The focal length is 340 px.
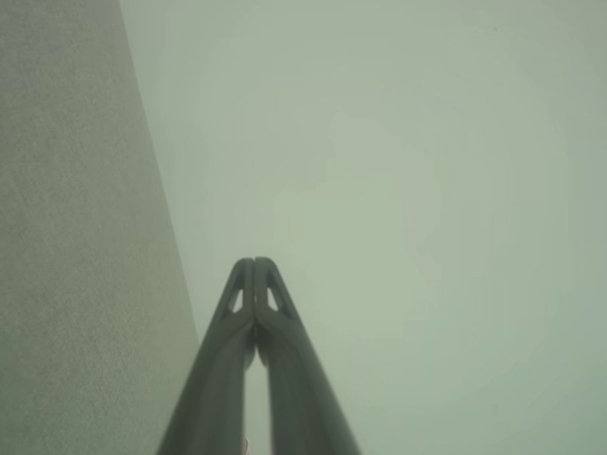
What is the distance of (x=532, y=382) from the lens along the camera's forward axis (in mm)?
723

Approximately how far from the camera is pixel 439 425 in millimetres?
740

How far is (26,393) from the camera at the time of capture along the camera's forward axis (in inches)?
5.83

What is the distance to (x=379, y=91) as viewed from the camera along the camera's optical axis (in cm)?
56.8

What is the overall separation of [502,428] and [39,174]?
3.120 ft

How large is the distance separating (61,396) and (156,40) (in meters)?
0.558

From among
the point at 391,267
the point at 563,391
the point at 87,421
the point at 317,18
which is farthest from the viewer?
the point at 563,391

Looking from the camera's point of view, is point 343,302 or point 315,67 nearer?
point 315,67

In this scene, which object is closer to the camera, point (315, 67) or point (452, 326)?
point (315, 67)

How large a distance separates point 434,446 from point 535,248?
48.2 centimetres

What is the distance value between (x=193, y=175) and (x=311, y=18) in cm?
31.7

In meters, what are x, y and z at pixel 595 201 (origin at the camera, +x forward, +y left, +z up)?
(0.626, -0.506, 0.045)

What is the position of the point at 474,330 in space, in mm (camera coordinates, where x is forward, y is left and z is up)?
(686, -334, -204)

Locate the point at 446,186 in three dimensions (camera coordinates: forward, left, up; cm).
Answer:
(61.0, -24.4, 7.0)

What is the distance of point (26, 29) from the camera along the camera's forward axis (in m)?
0.172

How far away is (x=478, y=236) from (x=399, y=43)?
358 millimetres

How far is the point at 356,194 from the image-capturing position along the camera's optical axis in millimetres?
600

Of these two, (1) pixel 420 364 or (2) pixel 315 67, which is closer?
(2) pixel 315 67

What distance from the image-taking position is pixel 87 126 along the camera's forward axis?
0.745 ft

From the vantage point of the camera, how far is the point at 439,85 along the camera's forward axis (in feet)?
1.847

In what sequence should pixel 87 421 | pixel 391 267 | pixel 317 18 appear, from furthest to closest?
pixel 391 267 → pixel 317 18 → pixel 87 421

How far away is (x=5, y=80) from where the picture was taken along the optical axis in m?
0.152

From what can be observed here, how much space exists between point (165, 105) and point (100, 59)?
293 mm
